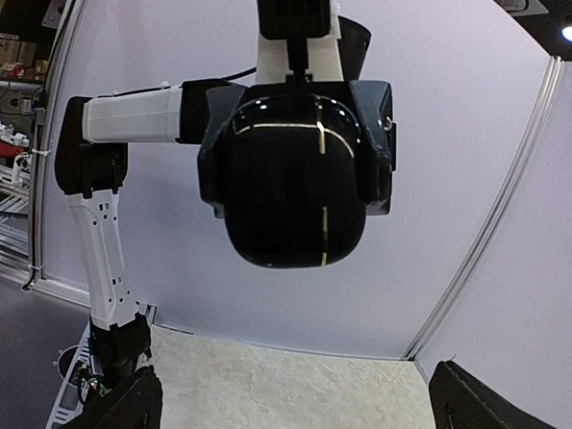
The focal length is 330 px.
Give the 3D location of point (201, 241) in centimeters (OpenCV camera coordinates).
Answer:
(-17.0, 5.5, 64.5)

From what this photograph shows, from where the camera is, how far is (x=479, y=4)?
0.531m

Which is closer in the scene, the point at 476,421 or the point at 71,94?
the point at 476,421

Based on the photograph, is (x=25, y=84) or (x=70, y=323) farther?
(x=25, y=84)

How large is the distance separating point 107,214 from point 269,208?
1.281 feet

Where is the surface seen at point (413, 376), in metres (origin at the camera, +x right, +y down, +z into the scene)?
(0.344, 0.438, 0.767)

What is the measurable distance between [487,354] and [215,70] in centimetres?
85.2

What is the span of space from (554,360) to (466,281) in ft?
1.122

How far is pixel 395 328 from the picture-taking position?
836 mm

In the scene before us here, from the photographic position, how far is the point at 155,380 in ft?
0.299

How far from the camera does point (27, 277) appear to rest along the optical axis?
571 millimetres

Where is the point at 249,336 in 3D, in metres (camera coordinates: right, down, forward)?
(-0.090, 0.295, 0.758)

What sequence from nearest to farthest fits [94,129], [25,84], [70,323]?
[94,129] → [70,323] → [25,84]

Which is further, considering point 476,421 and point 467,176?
point 467,176

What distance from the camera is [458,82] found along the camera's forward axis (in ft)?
1.954

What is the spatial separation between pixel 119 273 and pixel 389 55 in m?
0.597

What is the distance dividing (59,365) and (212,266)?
1.217 ft

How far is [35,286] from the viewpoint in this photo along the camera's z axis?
56.2 cm

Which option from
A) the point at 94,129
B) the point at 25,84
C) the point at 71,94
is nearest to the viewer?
the point at 94,129

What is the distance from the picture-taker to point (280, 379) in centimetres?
63.0

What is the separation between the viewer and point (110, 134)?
331mm

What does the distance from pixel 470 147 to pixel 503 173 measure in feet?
0.471

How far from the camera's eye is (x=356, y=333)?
81.3cm
